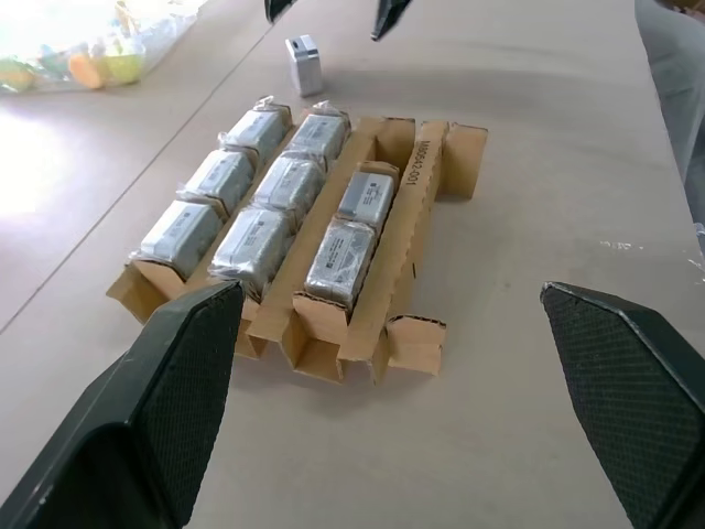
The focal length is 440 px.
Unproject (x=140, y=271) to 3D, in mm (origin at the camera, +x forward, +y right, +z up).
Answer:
(226, -110, -2)

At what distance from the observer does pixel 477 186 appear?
0.946 feet

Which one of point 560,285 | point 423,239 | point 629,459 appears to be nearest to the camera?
point 629,459

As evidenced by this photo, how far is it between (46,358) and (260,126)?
175 mm

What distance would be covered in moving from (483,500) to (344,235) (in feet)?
0.413

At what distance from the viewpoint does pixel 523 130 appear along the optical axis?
32.3 cm

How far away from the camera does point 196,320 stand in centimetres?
7.5

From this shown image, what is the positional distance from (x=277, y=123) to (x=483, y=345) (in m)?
0.185

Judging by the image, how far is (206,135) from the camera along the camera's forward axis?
0.348 metres

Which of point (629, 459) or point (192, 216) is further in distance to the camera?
point (192, 216)

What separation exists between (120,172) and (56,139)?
0.083m

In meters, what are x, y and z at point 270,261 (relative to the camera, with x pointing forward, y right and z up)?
(0.212, -0.040, 0.003)

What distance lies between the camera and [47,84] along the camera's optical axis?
37.6 centimetres

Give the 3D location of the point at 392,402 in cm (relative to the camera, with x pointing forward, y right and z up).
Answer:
(19.5, 1.8, -6.1)

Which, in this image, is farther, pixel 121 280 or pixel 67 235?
pixel 67 235

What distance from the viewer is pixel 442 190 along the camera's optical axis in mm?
285

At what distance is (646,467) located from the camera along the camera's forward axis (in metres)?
0.066

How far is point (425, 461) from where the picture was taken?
0.178 metres

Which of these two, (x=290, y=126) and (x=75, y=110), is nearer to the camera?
(x=290, y=126)

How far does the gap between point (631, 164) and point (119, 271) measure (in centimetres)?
33.6

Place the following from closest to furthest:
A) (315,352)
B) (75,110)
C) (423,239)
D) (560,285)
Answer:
(560,285), (315,352), (423,239), (75,110)

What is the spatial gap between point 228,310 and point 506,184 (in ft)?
0.796

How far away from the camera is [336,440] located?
18.5 centimetres
